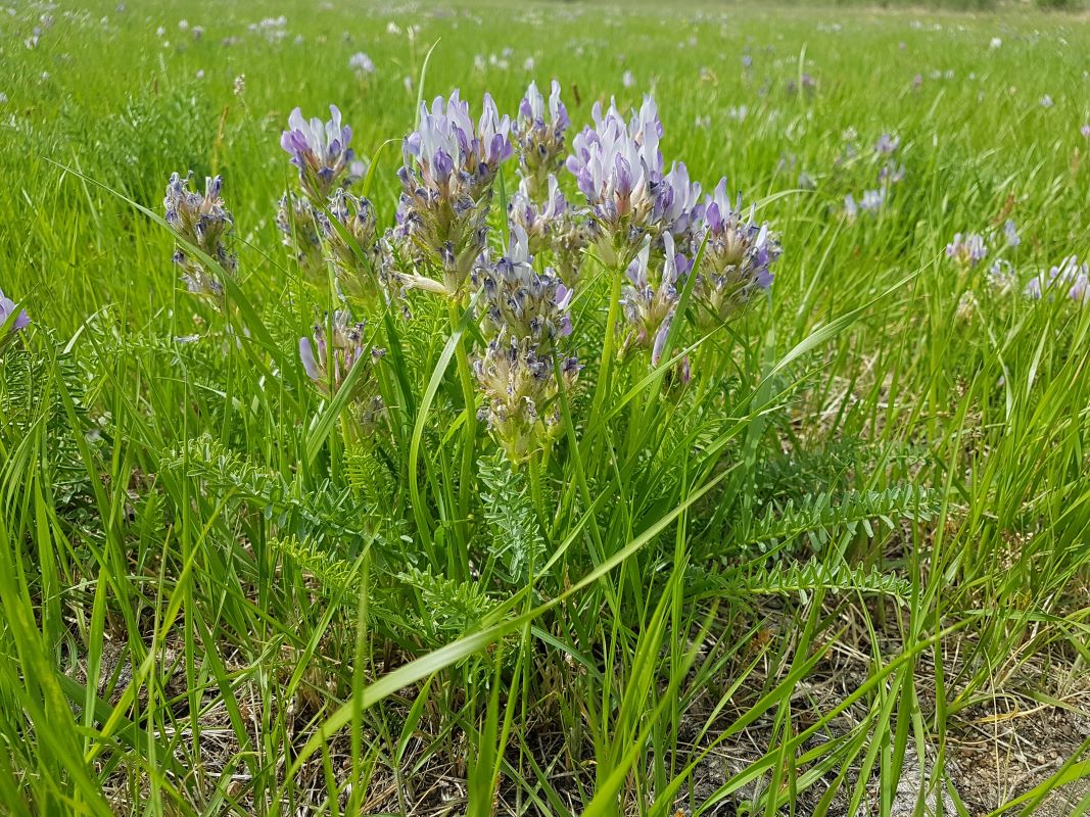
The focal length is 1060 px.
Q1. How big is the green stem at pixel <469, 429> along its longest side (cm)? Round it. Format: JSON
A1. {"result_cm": 9}

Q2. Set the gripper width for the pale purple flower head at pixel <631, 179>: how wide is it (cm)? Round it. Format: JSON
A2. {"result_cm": 3}

